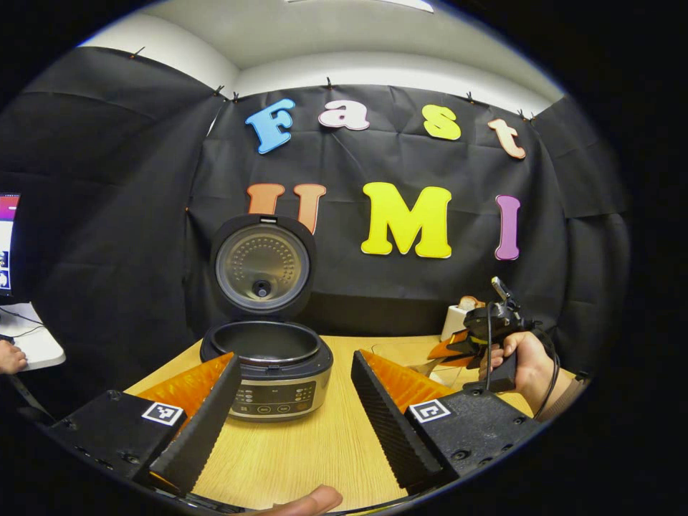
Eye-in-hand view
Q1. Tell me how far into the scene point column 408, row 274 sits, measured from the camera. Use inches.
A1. 30.0

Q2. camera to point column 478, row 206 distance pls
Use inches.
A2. 28.8

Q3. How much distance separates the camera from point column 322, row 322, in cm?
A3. 78.8

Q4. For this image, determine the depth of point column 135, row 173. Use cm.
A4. 51.0

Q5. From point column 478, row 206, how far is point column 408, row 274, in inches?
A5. 16.0

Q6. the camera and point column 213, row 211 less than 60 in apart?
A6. Yes.

